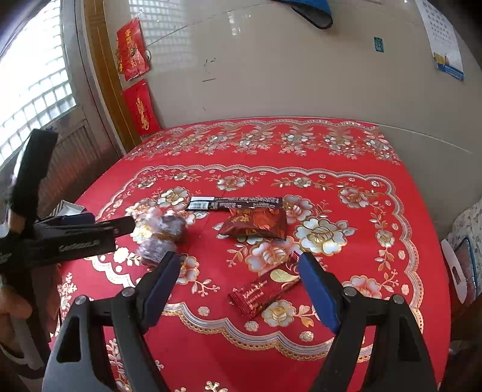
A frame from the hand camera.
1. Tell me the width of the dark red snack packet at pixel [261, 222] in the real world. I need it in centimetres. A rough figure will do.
3 cm.
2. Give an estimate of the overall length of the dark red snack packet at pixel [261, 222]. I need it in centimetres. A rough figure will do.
7 cm.
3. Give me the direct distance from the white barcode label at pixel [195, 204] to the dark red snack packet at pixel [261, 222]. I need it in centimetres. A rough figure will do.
12 cm.
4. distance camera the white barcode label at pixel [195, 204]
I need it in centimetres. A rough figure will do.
28 cm.
